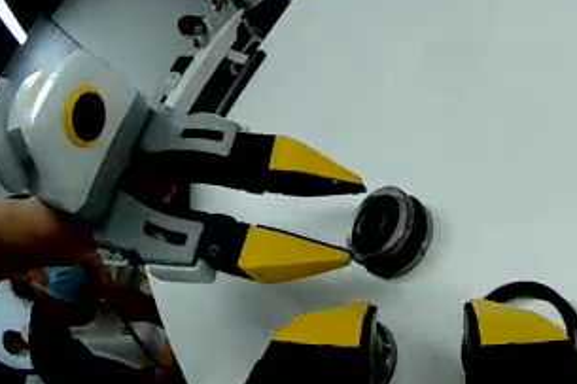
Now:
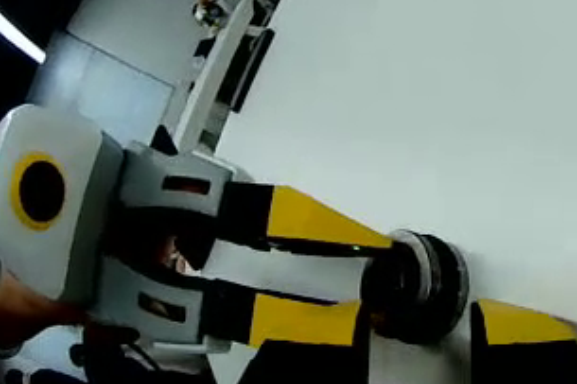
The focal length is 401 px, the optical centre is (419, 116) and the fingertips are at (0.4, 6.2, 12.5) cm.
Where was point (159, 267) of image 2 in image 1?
[165, 204]
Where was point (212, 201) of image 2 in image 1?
[225, 145]
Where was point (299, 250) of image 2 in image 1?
[290, 191]
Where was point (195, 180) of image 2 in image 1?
[211, 131]
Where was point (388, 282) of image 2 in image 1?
[372, 226]
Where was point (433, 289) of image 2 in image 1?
[404, 235]
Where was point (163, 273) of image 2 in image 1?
[169, 208]
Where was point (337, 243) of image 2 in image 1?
[322, 176]
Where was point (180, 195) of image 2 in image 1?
[197, 141]
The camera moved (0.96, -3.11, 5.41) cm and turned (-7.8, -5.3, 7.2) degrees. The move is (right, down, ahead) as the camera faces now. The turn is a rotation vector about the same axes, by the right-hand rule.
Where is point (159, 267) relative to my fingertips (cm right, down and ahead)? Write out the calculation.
Match in image 1: (165, 204)
Lens distortion: too large to triangulate
Depth by eye ≈ 13.7 cm
Right of the camera ≈ -11.2 cm
Down from the camera ≈ 6.5 cm
Offset = (right, down, depth) − fingertips = (-11.2, 6.5, 13.7) − (0.4, 6.2, 12.5) = (-11.6, 0.3, 1.2) cm
Would the fingertips close on that exact spot? no
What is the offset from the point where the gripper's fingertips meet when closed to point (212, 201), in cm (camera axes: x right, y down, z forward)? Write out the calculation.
Match in image 1: (225, 145)
Lens distortion: large, but it has little effect on this depth
Without the rotation = (225, 145) rotated by (7.8, 5.3, -7.2) degrees = (271, 111)
Disparity in y = 111 − 201 = -90 px
Pixels from centre = 111 − 116 = -5 px
Depth = (focal length × move down − pixels from centre × move ahead) / disparity = (401 × (-3.11) − (-5) × 5.41) / (-90) = (-1247.11 − (-27.05)) / (-90) = -1220.06 / (-90) = 13.6 cm
Right of the camera ≈ -7.9 cm
Down from the camera ≈ 3.3 cm
Offset = (right, down, depth) − fingertips = (-7.9, 3.3, 13.6) − (0.4, 6.2, 12.5) = (-8.3, -2.9, 1.1) cm
Would the fingertips close on that exact spot? no
